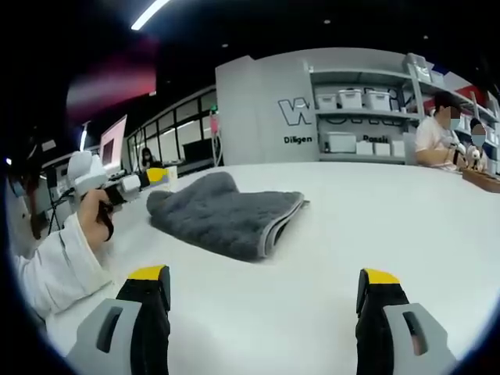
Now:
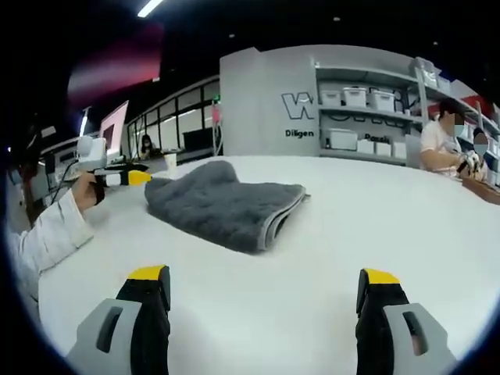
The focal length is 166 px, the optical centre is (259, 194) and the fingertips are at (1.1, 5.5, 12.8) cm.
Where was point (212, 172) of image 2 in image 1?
[212, 183]
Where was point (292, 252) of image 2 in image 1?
[292, 258]
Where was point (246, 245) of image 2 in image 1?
[246, 254]
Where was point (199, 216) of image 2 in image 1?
[200, 227]
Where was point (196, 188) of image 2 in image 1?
[196, 200]
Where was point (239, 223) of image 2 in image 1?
[239, 232]
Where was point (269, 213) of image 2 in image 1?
[268, 221]
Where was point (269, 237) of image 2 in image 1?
[268, 245]
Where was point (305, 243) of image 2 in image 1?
[305, 249]
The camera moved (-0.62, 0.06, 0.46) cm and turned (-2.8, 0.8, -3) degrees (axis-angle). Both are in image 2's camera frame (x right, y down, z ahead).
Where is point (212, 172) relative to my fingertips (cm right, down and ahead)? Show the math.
Same point in image 1: (212, 183)
Lens distortion: small
Corrected for the turn = (212, 183) rotated by (2.8, -0.8, 3) degrees = (210, 172)
Parallax in x = 210 − 212 = -2 px, too small to triangulate
Depth by eye ≈ 34.3 cm
Right of the camera ≈ -10.2 cm
Down from the camera ≈ -4.8 cm
Offset = (right, down, depth) − fingertips = (-10.2, -4.8, 34.3) − (1.1, 5.5, 12.8) = (-11.3, -10.3, 21.5) cm
Is that point where the fingertips would close? no
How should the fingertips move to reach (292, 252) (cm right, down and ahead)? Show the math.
Same point in image 1: (292, 258)
Lens distortion: small
Corrected for the turn = (292, 258) rotated by (2.8, -0.8, 3) degrees = (286, 250)
Parallax in x = 286 − 292 = -6 px, too small to triangulate
Depth by eye ≈ 17.8 cm
Right of the camera ≈ 3.7 cm
Down from the camera ≈ 6.6 cm
Offset = (right, down, depth) − fingertips = (3.7, 6.6, 17.8) − (1.1, 5.5, 12.8) = (2.6, 1.1, 5.0) cm
Is that point where the fingertips would close? no
